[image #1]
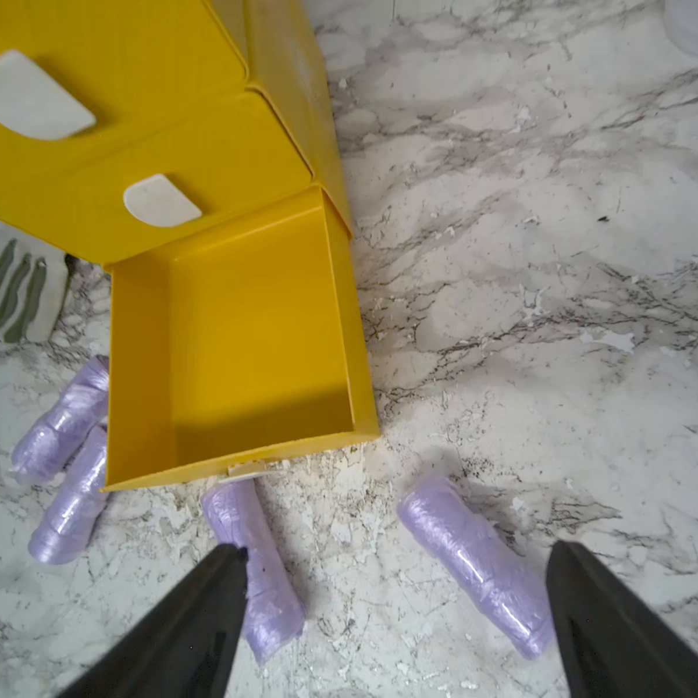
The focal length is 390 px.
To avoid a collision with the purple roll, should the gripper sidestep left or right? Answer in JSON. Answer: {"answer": "left"}
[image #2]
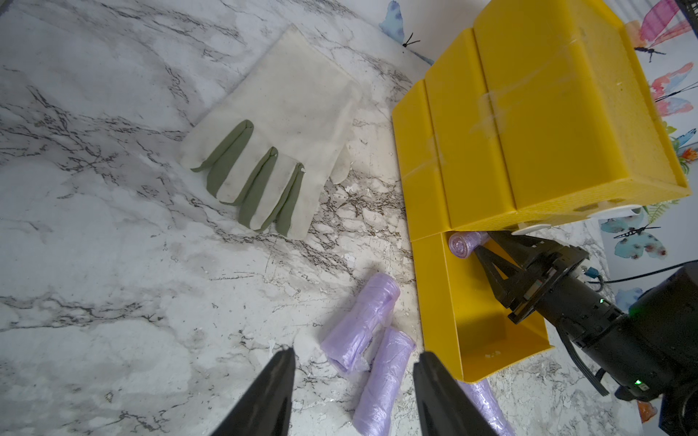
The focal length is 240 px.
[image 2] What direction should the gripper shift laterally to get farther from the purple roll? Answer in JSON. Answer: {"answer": "left"}
